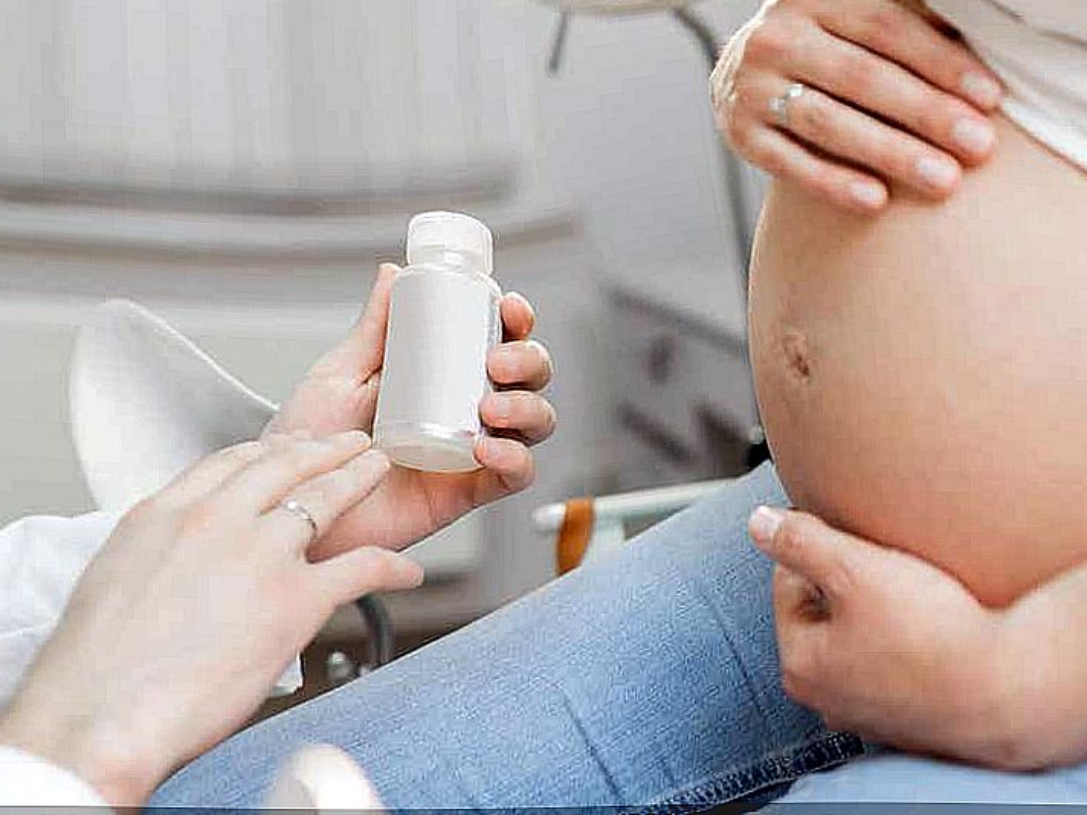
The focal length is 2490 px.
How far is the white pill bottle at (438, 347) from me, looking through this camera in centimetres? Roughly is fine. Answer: 99
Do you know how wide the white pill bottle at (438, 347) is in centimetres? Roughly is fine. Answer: 4
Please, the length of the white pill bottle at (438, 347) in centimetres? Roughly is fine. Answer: 10
